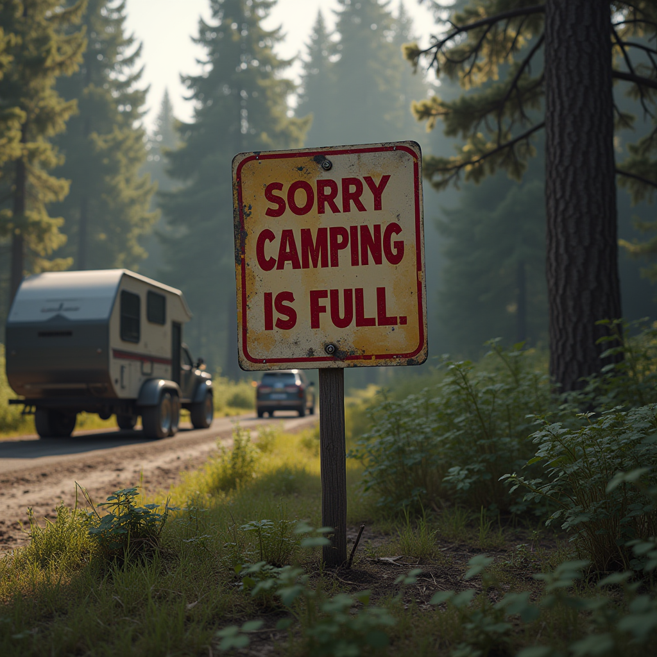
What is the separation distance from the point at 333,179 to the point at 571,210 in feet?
13.1

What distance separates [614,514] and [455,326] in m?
32.8

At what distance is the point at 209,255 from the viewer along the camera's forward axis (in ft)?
132

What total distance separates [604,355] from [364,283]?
9.33 ft

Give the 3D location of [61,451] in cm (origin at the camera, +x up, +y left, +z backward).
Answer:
(-213, 462, -969)

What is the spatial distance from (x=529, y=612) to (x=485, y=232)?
98.4 feet

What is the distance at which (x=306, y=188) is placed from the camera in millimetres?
3084

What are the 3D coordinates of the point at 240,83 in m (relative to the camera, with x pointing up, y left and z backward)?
(17.48, 6.24, -39.84)

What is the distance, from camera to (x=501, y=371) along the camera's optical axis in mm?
6363

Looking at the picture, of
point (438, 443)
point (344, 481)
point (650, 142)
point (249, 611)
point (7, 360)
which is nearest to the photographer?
point (249, 611)

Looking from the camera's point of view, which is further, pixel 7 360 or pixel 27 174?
pixel 27 174

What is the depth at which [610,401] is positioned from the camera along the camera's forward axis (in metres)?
4.50

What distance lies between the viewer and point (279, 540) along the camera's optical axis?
121 inches

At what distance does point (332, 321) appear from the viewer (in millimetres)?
3014

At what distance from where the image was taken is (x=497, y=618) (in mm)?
2148

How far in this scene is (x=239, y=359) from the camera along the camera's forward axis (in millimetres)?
3117

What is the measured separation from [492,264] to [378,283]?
29074 millimetres

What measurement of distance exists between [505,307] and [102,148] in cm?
2925

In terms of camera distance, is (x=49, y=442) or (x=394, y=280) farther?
(x=49, y=442)

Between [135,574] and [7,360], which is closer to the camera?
[135,574]

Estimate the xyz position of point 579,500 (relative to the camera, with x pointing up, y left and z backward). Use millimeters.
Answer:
(-935, -1363, -3035)

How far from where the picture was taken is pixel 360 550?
3672 millimetres

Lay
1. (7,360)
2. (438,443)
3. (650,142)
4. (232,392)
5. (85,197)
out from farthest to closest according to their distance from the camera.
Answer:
(85,197) > (232,392) > (7,360) > (650,142) > (438,443)
